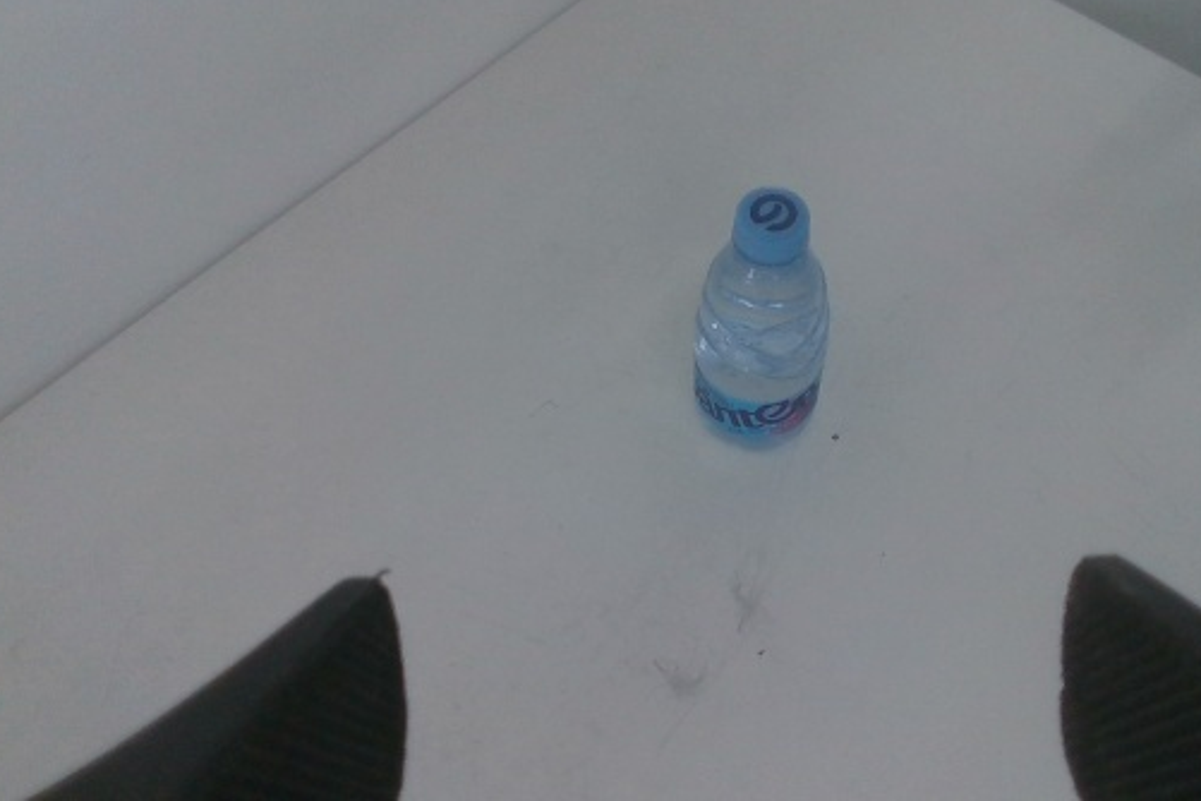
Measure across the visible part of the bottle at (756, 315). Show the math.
Physical size: about 5.9 cm
Endpoints: (701, 309), (827, 323)
Apparent size = sqrt((827 - 701)^2 + (323 - 309)^2) = 127 px
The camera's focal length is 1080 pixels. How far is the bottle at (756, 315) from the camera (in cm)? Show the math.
Distance = focal length * physical size / apparent size = 1080 * 5.9 / 127 = 50.2 cm
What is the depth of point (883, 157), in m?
0.683
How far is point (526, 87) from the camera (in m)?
0.714
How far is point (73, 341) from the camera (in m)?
0.603
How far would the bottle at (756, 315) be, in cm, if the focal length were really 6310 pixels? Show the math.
Distance = focal length * physical size / apparent size = 6310 * 5.9 / 127 = 293.1 cm
